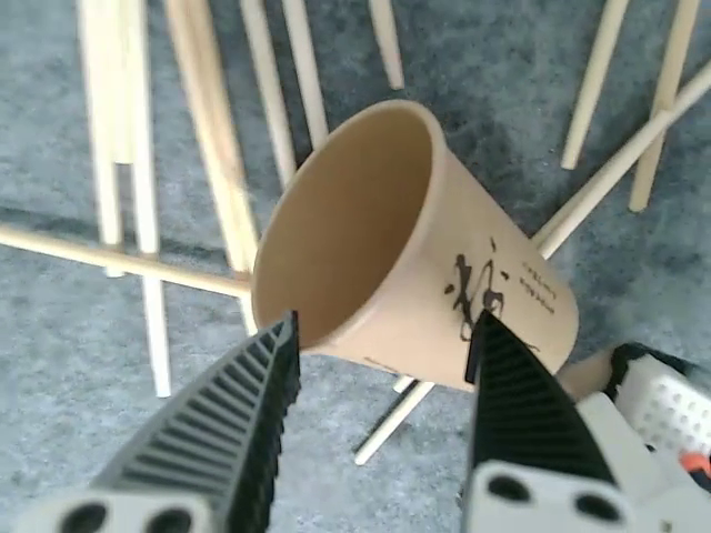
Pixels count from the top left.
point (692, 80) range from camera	0.171 m.
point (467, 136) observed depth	0.174 m.
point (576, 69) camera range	0.167 m.
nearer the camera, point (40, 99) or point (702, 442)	Point (40, 99).
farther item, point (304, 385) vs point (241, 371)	Point (304, 385).
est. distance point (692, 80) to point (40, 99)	0.215 m.
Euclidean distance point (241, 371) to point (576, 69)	0.144 m.
